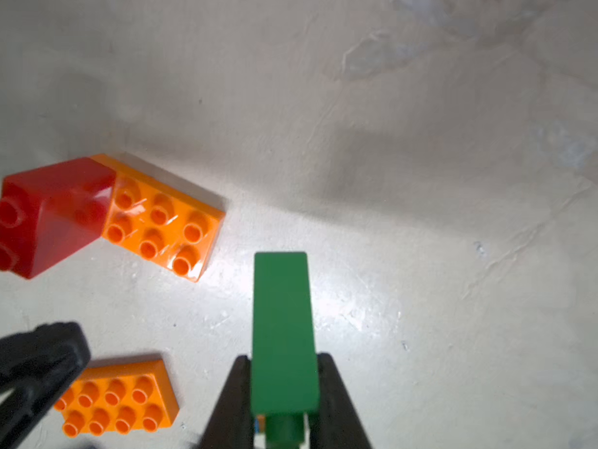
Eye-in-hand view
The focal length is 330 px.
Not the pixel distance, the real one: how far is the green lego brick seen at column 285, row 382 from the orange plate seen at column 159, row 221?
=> approximately 8.9 centimetres
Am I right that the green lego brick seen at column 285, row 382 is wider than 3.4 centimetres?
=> no
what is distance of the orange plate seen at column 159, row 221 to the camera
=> approximately 14.2 centimetres
